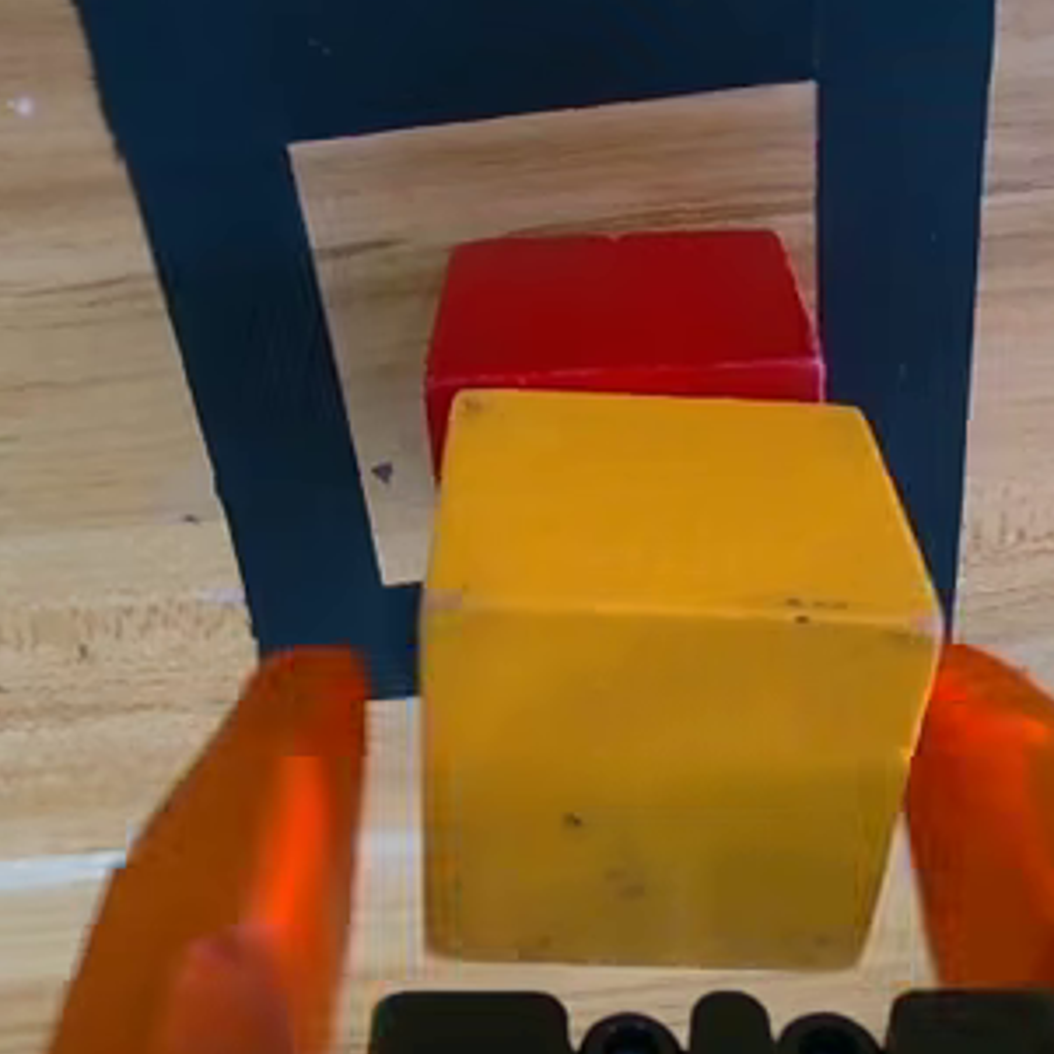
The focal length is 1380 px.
Q: how far between the black tape rectangle at pixel column 544, row 12 and the red cube at pixel column 618, row 313
Report lengths in millimetres. Number only.
A: 37
Q: Ignore everything else; how wide is the yellow cube at pixel column 663, row 698? Report lengths in millimetres. Number only.
A: 40
Q: Camera-to-black tape rectangle range? Report lengths in millimetres. Number only.
A: 154
